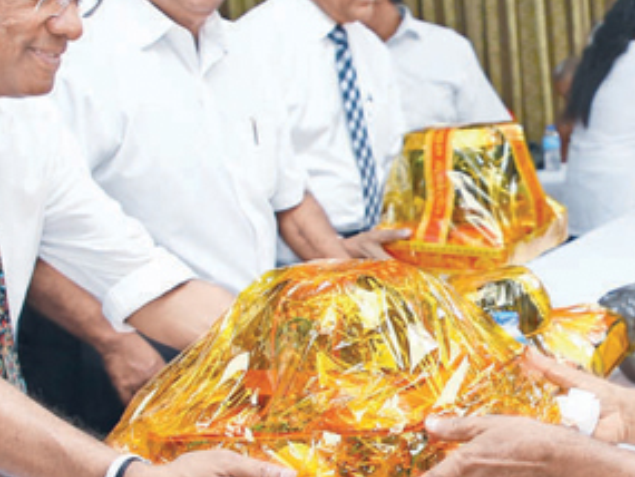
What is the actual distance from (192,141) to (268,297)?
1308 millimetres

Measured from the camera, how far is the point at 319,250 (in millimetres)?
2956

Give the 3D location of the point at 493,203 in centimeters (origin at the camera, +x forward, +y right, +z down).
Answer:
(249, 32, -6)

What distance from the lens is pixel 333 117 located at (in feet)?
11.3

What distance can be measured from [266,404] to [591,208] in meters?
3.72

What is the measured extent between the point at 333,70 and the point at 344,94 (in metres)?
0.07

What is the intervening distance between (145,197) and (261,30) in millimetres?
866

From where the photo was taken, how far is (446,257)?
2.47m

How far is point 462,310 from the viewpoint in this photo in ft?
4.65

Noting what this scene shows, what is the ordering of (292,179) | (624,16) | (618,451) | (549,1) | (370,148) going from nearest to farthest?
(618,451) → (292,179) → (370,148) → (624,16) → (549,1)

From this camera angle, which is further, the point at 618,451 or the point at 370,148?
the point at 370,148

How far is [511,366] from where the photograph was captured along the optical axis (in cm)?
138

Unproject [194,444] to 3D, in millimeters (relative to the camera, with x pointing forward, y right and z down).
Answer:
(1286, -112, 190)

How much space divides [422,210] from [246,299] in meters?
1.15

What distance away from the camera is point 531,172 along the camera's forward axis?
2535 mm

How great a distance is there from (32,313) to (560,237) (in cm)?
116

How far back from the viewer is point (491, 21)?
8919 mm

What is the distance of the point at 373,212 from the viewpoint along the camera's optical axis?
3.55 meters

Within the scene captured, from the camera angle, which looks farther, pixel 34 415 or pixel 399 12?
pixel 399 12

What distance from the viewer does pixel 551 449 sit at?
1198 mm

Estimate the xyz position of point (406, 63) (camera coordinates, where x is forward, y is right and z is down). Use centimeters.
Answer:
(490, 31, -61)

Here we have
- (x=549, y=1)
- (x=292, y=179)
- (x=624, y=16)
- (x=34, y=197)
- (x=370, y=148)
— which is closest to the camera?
(x=34, y=197)

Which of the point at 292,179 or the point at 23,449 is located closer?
the point at 23,449
